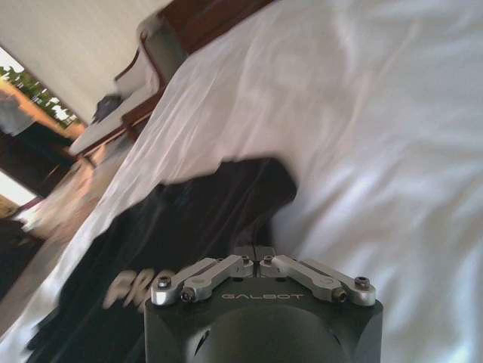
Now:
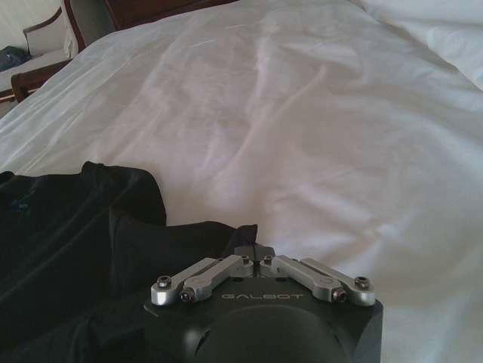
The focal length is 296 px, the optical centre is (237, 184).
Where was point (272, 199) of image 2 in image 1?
[397, 149]
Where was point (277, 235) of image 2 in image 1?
[411, 176]
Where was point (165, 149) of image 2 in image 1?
[282, 134]
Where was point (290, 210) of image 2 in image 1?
[418, 154]
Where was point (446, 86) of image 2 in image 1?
out of view
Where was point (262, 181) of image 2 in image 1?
[382, 137]
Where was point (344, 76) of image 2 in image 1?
[441, 23]
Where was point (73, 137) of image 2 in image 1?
[198, 145]
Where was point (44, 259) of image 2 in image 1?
[215, 234]
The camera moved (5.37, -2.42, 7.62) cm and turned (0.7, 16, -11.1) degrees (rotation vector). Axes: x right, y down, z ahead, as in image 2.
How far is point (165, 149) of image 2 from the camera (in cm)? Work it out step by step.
Same point in image 1: (282, 134)
Lens distortion: small
Corrected for the turn = (282, 134) rotated by (-0.7, -16, 11.1) degrees = (208, 140)
Disparity in x = 208 - 165 = 43 px
Pixels from centre = 208 - 237 = -29 px
Depth = (focal length · move right - pixels from centre · move ahead) / disparity = (296 · 5.37 - (-29) · 7.62) / 43 = (1589.52 - (-220.98)) / 43 = 1810.5 / 43 = 42.1 cm
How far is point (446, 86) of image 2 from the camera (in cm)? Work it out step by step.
Same point in image 1: out of view, so can't triangulate
Depth ≈ 37.5 cm
